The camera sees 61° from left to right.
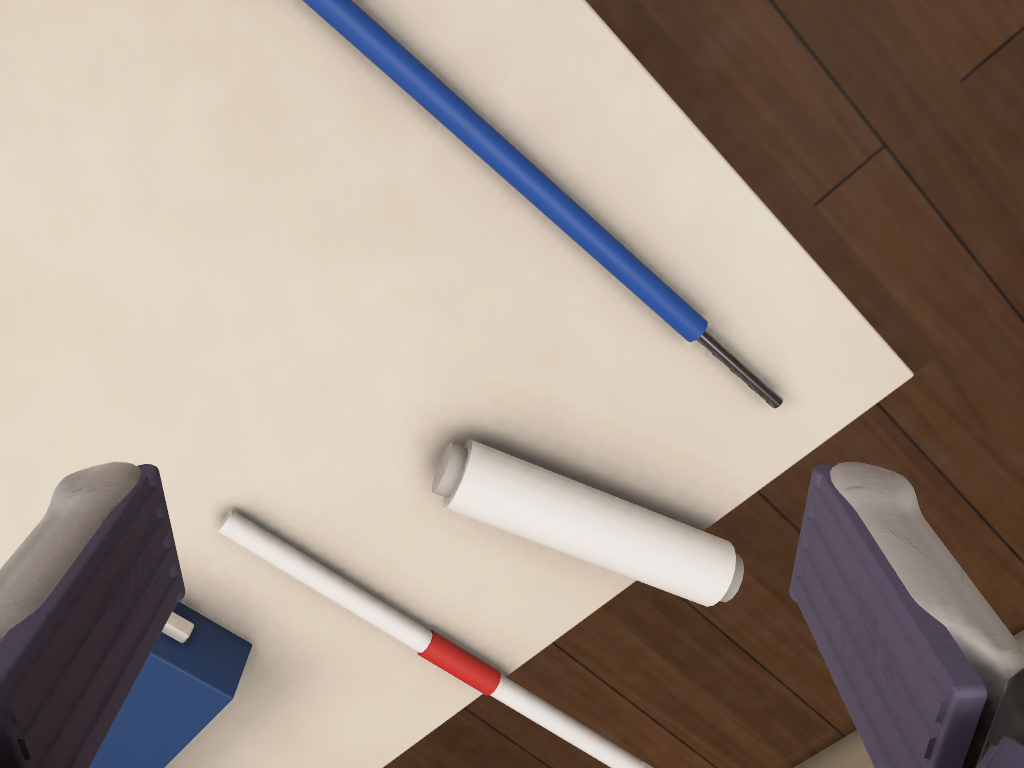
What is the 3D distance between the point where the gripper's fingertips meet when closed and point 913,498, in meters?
0.06

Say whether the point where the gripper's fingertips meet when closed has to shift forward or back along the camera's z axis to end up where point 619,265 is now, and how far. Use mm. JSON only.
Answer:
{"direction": "forward", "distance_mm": 331}

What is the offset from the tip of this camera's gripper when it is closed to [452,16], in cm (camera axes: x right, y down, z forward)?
(-2.5, -20.1, 28.8)

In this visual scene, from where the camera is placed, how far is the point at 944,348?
134.6cm

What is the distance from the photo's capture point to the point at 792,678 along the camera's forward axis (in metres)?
1.67

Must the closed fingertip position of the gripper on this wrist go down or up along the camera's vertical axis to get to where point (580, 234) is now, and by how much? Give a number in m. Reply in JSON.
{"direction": "up", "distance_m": 0.101}

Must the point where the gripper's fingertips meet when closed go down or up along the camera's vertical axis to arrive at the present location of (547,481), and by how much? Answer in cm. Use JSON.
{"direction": "down", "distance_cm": 3.6}

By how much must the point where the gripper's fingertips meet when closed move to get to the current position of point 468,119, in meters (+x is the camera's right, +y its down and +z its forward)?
(-0.018, -0.154, 0.297)

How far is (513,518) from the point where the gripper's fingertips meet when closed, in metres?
0.38

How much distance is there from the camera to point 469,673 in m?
0.60

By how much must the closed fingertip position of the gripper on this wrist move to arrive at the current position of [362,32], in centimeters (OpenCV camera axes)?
(-6.7, -18.9, 27.7)

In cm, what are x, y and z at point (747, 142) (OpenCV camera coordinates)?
(32.6, -33.4, 120.0)

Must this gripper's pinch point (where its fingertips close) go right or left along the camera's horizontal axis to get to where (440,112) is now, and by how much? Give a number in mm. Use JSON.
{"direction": "left", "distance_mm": 32}

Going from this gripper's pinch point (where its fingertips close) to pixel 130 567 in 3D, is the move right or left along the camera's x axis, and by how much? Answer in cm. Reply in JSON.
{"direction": "left", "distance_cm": 4.8}

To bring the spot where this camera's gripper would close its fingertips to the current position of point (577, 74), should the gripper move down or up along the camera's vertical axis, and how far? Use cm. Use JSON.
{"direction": "up", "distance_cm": 17.7}

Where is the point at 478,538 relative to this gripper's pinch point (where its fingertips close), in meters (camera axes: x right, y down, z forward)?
(-0.018, 0.079, 0.433)

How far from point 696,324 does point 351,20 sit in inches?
9.35

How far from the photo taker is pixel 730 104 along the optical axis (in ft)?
3.86
